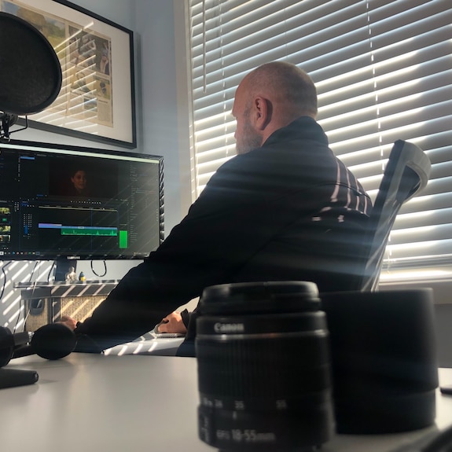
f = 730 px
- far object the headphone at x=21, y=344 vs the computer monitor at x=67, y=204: computer monitor
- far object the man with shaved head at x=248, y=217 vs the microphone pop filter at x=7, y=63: man with shaved head
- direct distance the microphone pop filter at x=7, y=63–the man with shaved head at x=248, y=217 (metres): 0.545
